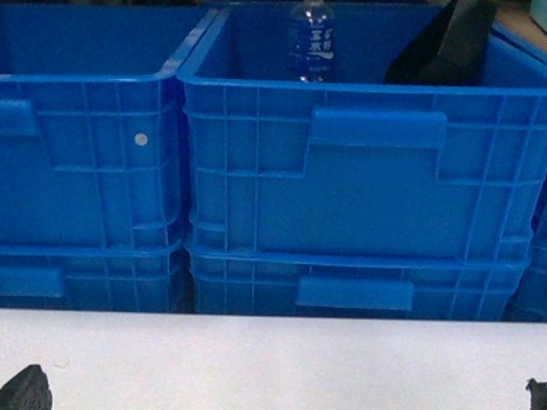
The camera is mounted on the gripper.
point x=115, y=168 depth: 48.8 centimetres
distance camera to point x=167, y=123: 48.7 centimetres
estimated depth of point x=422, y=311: 55.3 centimetres
